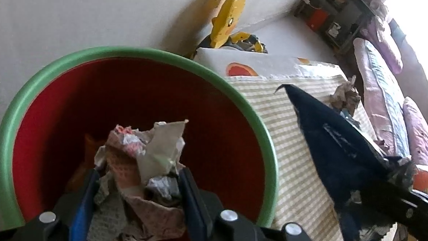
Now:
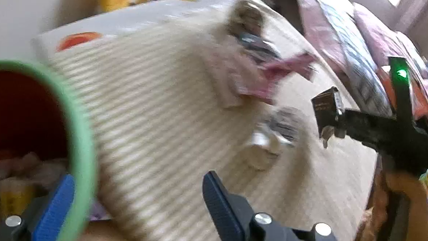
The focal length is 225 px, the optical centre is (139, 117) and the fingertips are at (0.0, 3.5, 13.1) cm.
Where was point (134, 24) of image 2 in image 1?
[276, 73]
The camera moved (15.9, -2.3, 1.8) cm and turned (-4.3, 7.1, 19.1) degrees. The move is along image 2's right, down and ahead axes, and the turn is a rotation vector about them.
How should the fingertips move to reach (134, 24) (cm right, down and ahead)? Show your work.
In image 1: (276, 73)
Lens distortion: too large to triangulate
Depth ≈ 31.7 cm
Right of the camera ≈ -0.9 cm
Down from the camera ≈ -14.0 cm
Offset = (right, down, depth) - fingertips = (-0.9, -14.0, 31.7) - (0.0, 3.5, 13.1) = (-0.9, -17.5, 18.6) cm
Would closing now pinch that exact spot? no
